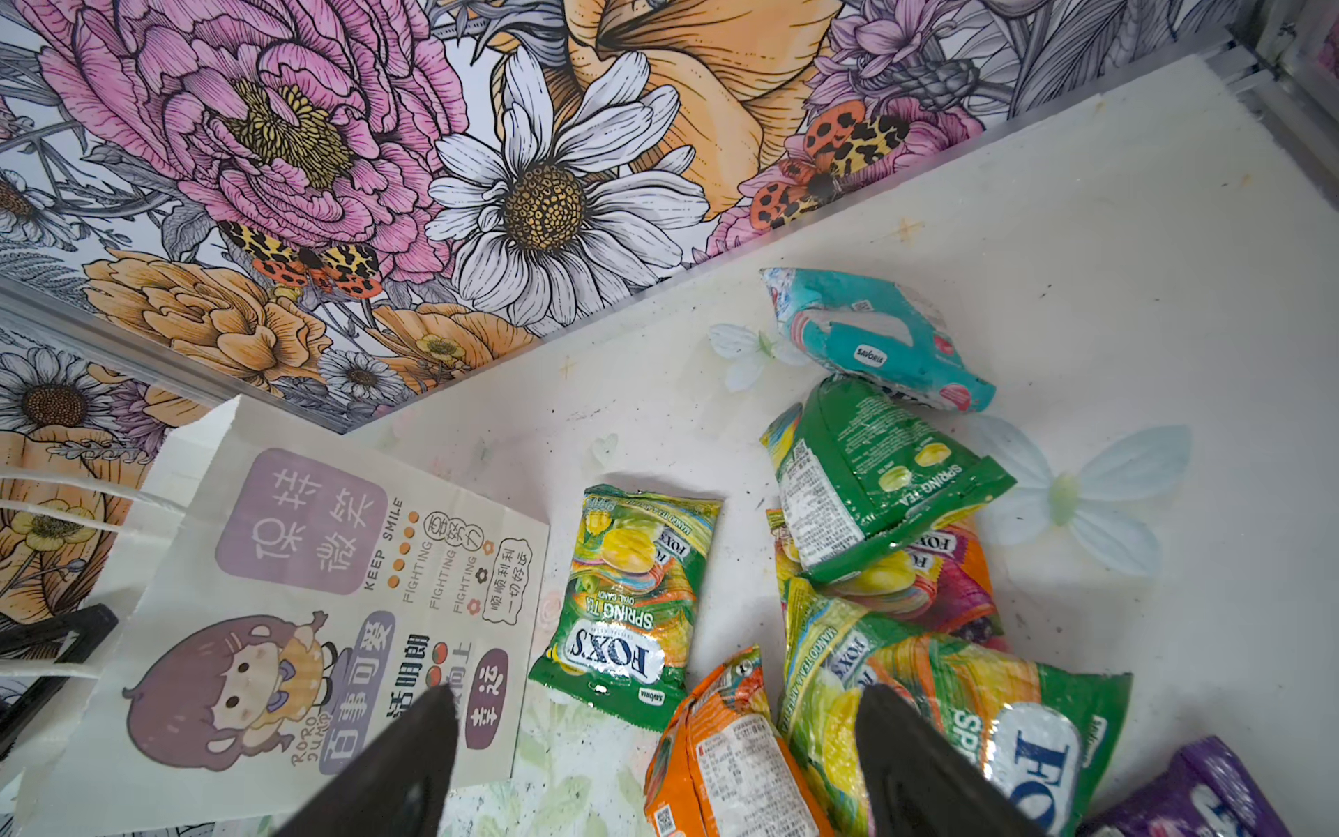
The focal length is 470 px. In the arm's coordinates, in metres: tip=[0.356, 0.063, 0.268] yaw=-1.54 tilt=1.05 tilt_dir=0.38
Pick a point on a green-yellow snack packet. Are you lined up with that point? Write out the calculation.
Green-yellow snack packet: at (876, 478)
Where the gripper would land if lowered vertically: (866, 708)
Error right in the image ~ 0.039 m
Error up in the image ~ 0.110 m
Image right, in the arm's axes = (cos(yaw), sin(yaw)) = (cos(-1.54), sin(-1.54)) = (0.031, -1.000)
Image up, in the arm's axes = (-sin(yaw), cos(yaw)) = (1.000, 0.031)
Move = error right * image right + error up * image up = 0.039 * (0.031, -1.000) + 0.110 * (1.000, 0.031) = (0.111, -0.036) m
New position = tip + move = (0.356, 0.063) + (0.111, -0.036) = (0.467, 0.027) m
Length of the move = sqrt(0.111**2 + (-0.036)**2) = 0.117 m
Lined up (within 0.02 m)? 0.117 >= 0.02, so no
